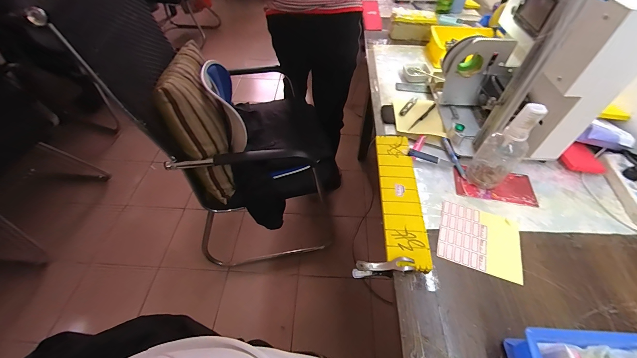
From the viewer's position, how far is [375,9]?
52.17 inches

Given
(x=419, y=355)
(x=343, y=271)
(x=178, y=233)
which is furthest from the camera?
(x=178, y=233)

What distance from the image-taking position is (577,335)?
0.386 meters

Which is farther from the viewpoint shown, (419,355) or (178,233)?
(178,233)

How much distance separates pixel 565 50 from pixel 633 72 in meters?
0.110

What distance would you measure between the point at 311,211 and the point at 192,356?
107.6 cm

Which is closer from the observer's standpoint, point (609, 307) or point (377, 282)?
point (609, 307)

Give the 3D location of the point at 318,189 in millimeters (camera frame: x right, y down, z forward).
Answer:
(1, 37, 966)

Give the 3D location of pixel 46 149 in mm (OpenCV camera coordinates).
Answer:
(-1519, -166, 1540)

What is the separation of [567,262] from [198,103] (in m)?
0.936

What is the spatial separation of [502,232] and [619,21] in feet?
1.281

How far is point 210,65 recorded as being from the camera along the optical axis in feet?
3.143

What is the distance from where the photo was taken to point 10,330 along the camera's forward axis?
1.242 meters

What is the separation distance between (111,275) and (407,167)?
145.3 cm

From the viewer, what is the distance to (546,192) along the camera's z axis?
62.1 cm

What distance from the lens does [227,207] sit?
964mm

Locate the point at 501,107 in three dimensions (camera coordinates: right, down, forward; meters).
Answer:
(0.388, -0.152, 0.585)

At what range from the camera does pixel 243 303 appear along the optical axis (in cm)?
124.0

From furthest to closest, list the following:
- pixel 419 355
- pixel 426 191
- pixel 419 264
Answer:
pixel 426 191 → pixel 419 264 → pixel 419 355

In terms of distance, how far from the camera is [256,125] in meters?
1.127

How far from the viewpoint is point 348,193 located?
5.172 ft

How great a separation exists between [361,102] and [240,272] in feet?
3.936

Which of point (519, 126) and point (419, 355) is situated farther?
point (519, 126)
